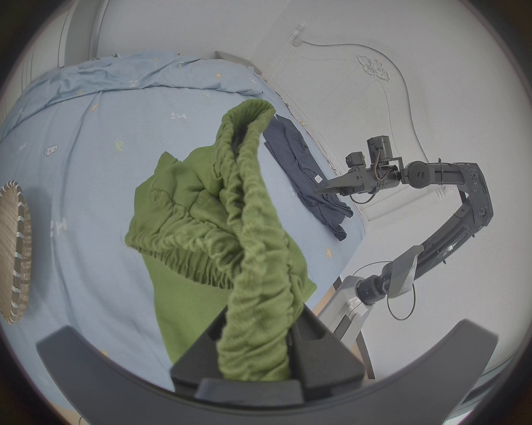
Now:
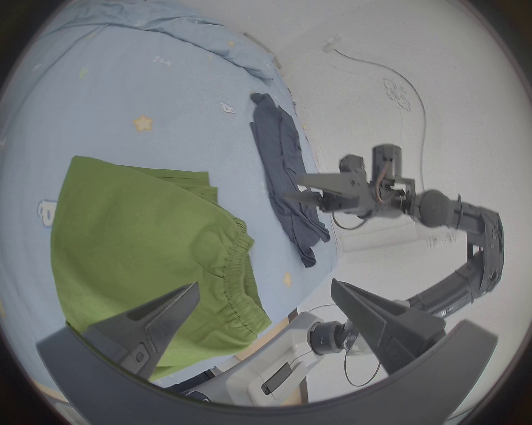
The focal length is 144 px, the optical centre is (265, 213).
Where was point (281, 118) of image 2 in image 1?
[284, 127]
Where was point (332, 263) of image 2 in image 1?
[360, 232]
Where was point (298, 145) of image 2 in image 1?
[304, 144]
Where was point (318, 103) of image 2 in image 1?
[307, 97]
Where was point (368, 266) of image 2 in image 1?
[393, 227]
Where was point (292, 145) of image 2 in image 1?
[299, 147]
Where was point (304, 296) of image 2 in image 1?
[345, 263]
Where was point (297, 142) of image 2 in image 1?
[302, 141]
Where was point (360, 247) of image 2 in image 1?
[381, 213]
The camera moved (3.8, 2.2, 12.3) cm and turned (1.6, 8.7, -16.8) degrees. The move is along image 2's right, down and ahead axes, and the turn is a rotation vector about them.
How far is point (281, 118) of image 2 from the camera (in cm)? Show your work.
In image 1: (284, 127)
Lens distortion: too large to triangulate
Estimated depth ≈ 50.5 cm
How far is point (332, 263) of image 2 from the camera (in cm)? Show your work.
In image 1: (360, 232)
Lens distortion: too large to triangulate
Estimated depth ≈ 56.5 cm
